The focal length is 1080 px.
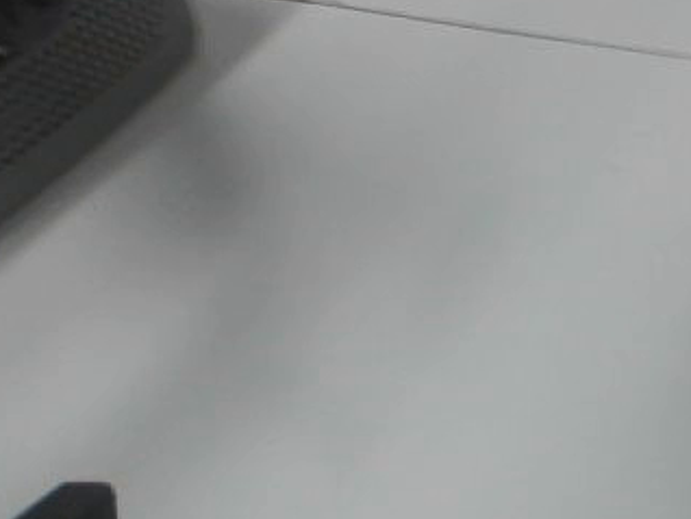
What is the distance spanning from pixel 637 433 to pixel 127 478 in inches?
8.01

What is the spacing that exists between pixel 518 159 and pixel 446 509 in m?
0.209

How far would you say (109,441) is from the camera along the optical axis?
18.11 inches

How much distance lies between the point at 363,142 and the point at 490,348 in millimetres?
167

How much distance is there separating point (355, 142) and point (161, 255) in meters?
0.119

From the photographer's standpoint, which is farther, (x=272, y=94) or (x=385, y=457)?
(x=272, y=94)

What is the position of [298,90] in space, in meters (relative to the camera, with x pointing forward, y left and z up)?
(0.625, 0.026, 0.097)

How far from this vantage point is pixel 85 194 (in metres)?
0.586

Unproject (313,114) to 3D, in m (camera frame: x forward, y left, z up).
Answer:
(0.605, 0.017, 0.080)

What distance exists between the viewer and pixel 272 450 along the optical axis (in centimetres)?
43.9

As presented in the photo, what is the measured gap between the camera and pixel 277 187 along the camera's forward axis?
56.3cm

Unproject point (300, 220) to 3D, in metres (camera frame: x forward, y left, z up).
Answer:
(0.541, 0.022, 0.019)

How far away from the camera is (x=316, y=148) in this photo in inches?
22.90

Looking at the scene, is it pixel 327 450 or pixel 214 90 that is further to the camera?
pixel 214 90

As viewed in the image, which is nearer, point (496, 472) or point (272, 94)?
point (496, 472)

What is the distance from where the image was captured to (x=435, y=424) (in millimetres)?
432

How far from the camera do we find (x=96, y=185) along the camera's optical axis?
1.938ft

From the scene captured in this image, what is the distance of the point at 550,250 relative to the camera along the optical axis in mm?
492

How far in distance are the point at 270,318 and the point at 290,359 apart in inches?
1.13

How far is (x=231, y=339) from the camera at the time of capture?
489mm

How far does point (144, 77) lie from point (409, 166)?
0.170 metres
